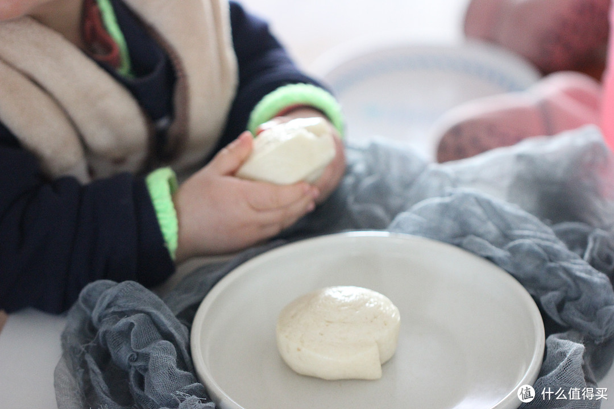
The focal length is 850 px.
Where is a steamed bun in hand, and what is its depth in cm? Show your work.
Pixel: (291, 152)
Opposite edges: (236, 174), (331, 136)
Apparent size = sqrt((331 - 236)^2 + (174 - 136)^2) = 102 px
Actual size ≈ 6.2 cm
Depth = focal length * actual size / apparent size = 850 * 6.2 / 102 = 51.7 cm
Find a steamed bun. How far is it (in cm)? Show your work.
Pixel: (339, 333)
Opposite edges: (277, 337), (398, 329)
Apparent size = sqrt((398 - 277)^2 + (337 - 329)^2) = 121 px
Actual size ≈ 6.1 cm
Depth = focal length * actual size / apparent size = 850 * 6.1 / 121 = 42.9 cm
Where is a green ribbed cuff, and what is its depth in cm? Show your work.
Pixel: (297, 98)
Opposite edges: (253, 108), (338, 103)
Apparent size = sqrt((338 - 253)^2 + (108 - 103)^2) = 85 px
Actual size ≈ 5.9 cm
Depth = focal length * actual size / apparent size = 850 * 5.9 / 85 = 59.0 cm
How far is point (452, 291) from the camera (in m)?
0.465
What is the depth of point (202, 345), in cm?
43.3
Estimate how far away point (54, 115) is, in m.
0.532
